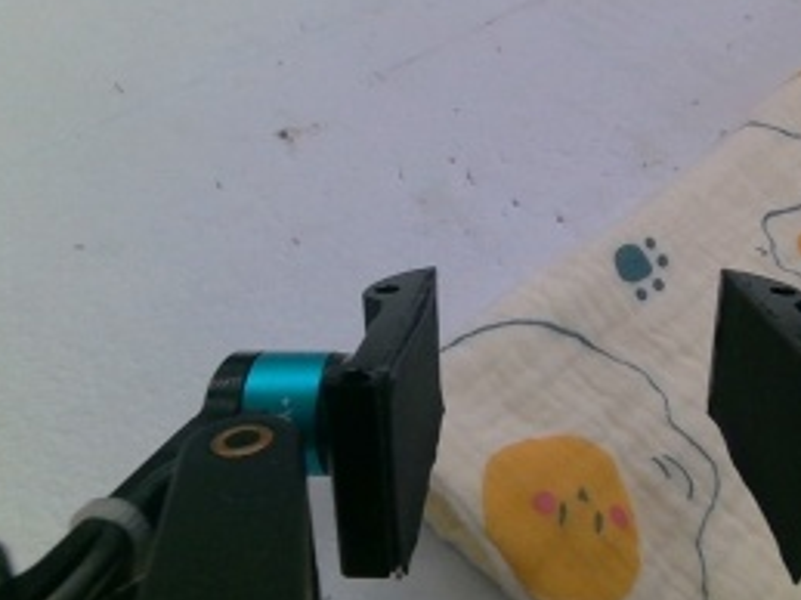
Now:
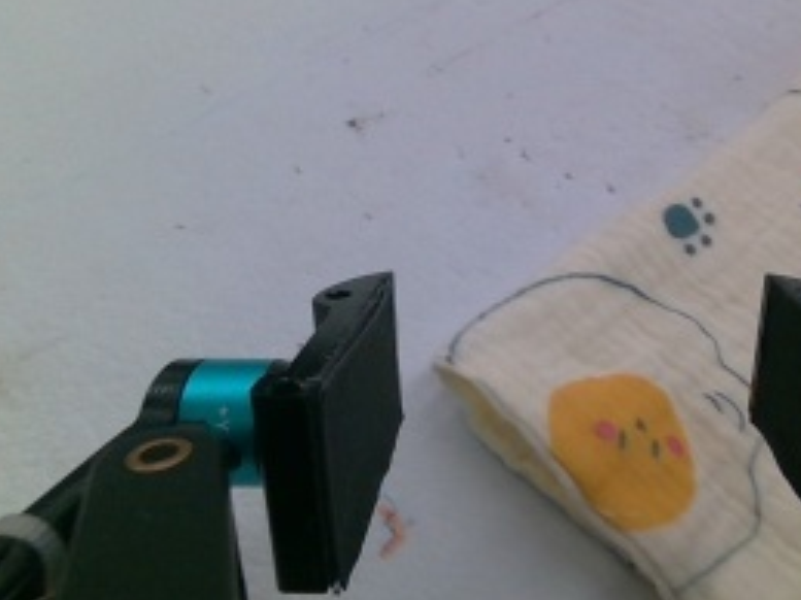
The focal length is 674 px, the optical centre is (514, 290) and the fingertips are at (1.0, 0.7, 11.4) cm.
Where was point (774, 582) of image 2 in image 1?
out of view
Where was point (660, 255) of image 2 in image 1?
[609, 300]
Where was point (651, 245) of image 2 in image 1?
[600, 289]
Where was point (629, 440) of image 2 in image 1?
[570, 513]
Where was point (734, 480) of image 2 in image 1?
[681, 555]
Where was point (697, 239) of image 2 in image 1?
[649, 283]
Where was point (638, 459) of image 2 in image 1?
[579, 535]
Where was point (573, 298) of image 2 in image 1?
[515, 348]
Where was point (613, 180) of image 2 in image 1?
[563, 210]
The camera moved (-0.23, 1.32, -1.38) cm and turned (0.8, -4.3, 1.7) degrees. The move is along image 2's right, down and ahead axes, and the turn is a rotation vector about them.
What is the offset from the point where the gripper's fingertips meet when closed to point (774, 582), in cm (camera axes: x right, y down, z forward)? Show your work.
Match in image 1: out of view, so can't triangulate
Depth by eye ≈ 13.7 cm
Right of the camera = (x - centre x) * depth / focal length = (774 - 514) * 13.7 / 674 = 5.3 cm
Down from the camera = (y - centre y) * depth / focal length = (582 - 290) * 13.7 / 674 = 5.9 cm
Offset = (right, down, depth) - fingertips = (5.3, 5.9, 13.7) - (1.0, 0.7, 11.4) = (4.3, 5.2, 2.3) cm
Between the fingers? no
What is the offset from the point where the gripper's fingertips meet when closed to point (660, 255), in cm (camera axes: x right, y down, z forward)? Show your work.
Match in image 1: (609, 300)
Lens distortion: small
Corrected for the turn = (609, 300) rotated by (-0.8, 4.3, -1.7) degrees = (662, 306)
Disparity in y = 306 - 255 = 51 px
Pixels from centre = 306 - 290 = 16 px
Depth = (focal length * move down - pixels from centre * move ahead) / disparity = (674 * 1.32 - 16 * (-1.38)) / 51 = (889.68 - (-22.08)) / 51 = 911.76 / 51 = 17.9 cm
Right of the camera = (x - centre x) * depth / focal length = (660 - 514) * 17.9 / 674 = 3.9 cm
Down from the camera = (y - centre y) * depth / focal length = (255 - 290) * 17.9 / 674 = -0.9 cm
Offset = (right, down, depth) - fingertips = (3.9, -0.9, 17.9) - (1.0, 0.7, 11.4) = (2.9, -1.6, 6.5) cm
Between the fingers? no
